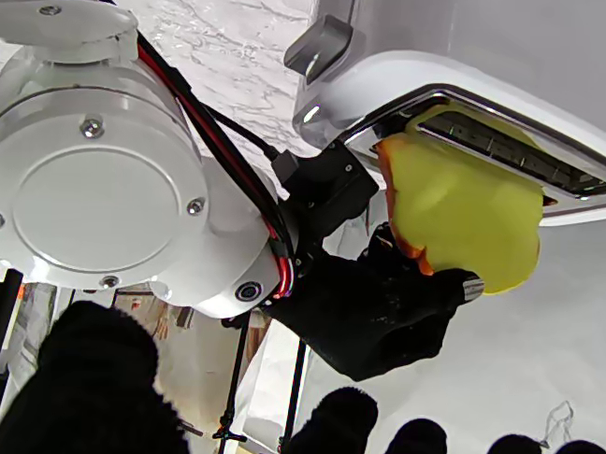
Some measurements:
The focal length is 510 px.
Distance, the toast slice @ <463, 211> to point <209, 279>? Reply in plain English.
I'd say 16.3 centimetres.
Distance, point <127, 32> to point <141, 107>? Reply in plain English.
I'd say 4.6 centimetres.
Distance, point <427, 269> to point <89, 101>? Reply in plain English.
I'd say 21.6 centimetres.
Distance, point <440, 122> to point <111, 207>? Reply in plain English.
I'd say 15.4 centimetres.
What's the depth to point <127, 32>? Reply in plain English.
That's 20.9 centimetres.
